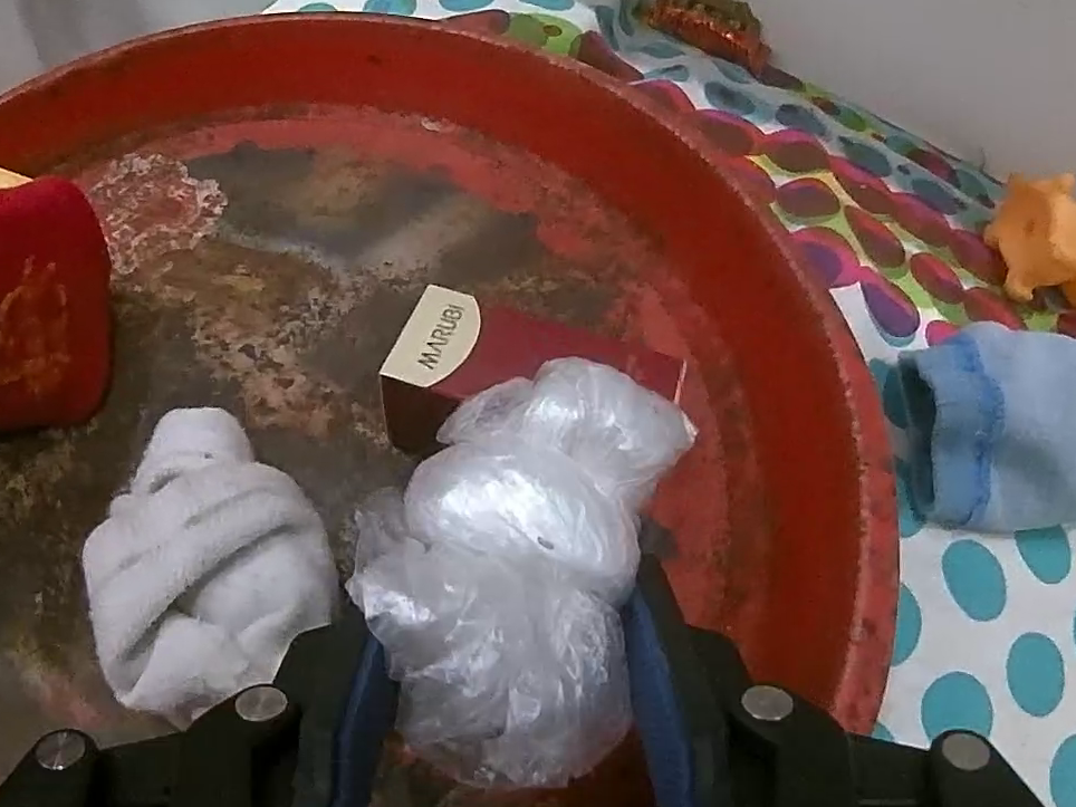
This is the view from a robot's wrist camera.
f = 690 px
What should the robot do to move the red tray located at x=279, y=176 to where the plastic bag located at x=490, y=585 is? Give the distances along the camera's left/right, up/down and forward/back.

right 3.0 inches, down 4.1 inches, back 4.8 inches

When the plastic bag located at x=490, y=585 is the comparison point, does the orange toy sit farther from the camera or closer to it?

farther

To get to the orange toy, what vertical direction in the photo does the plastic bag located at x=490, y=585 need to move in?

up

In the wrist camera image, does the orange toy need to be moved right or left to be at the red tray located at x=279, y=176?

left

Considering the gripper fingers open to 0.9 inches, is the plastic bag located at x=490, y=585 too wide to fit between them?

yes

